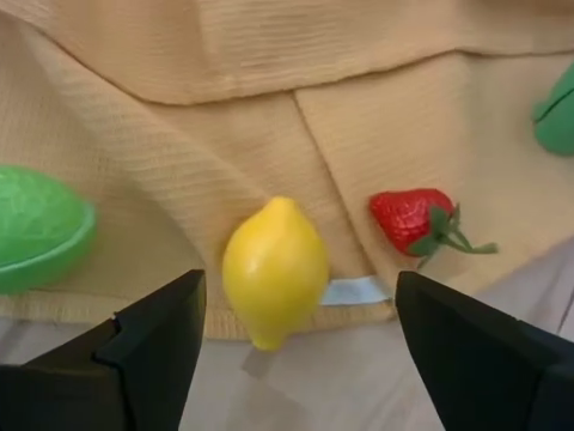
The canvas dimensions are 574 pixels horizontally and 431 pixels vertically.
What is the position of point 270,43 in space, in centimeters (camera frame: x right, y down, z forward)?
(-0.8, -8.3, 18.8)

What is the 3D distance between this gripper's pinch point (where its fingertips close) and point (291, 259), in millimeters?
40

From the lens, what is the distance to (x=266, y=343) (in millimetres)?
163

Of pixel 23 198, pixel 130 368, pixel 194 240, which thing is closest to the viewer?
pixel 130 368

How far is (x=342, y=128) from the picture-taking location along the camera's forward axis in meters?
0.196

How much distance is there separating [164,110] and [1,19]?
8.4 cm

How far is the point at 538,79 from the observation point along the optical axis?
220 millimetres

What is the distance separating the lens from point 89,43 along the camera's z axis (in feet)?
0.520

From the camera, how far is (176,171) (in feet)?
0.511

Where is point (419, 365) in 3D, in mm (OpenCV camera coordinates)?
(32, 37, 95)

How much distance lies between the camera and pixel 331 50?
0.648 ft

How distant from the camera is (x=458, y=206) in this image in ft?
0.600

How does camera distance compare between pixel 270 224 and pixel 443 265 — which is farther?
pixel 443 265

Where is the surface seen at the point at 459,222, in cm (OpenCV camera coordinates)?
(8.0, 0.3, 18.3)

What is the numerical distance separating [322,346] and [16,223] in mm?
140

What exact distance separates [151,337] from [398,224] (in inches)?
5.07

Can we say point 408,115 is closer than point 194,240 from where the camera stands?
No

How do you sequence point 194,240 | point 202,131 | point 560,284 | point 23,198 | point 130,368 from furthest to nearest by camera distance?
point 560,284 > point 202,131 > point 194,240 > point 23,198 > point 130,368

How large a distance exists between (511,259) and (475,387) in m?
0.144

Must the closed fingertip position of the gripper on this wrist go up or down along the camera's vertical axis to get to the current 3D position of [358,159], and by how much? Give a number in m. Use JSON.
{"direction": "up", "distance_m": 0.048}

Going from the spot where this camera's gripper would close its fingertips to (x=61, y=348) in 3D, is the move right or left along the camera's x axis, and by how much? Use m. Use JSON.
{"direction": "left", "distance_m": 0.041}

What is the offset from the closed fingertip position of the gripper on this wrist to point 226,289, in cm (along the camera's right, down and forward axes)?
(-3.0, 1.0, 4.9)

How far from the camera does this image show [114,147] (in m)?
0.148

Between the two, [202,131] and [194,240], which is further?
[202,131]

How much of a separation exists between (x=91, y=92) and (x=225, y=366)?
0.131 meters

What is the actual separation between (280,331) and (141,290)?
0.216ft

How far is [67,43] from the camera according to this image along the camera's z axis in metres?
0.140
